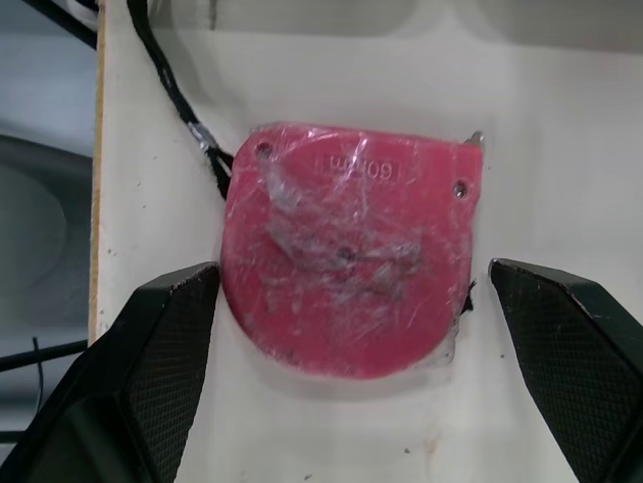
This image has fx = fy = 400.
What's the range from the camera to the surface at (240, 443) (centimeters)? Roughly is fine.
approximately 10 centimeters

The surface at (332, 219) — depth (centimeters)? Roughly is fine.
approximately 9 centimeters

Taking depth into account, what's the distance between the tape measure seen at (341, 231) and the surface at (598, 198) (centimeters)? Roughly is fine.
approximately 7 centimeters

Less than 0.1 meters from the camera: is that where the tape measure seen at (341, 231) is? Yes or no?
yes

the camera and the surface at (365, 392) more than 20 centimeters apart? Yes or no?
no

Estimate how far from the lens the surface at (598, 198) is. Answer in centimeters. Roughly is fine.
approximately 11 centimeters

